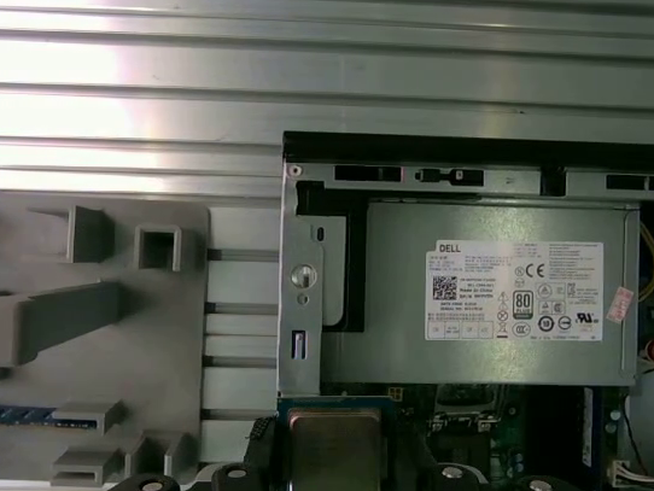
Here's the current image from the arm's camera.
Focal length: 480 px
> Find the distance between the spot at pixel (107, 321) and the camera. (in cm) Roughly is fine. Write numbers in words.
thirty-three centimetres
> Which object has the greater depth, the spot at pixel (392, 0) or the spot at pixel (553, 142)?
the spot at pixel (392, 0)
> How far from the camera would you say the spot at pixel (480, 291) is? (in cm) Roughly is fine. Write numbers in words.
twenty centimetres
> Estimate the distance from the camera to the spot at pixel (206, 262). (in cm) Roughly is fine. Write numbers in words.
thirty-five centimetres
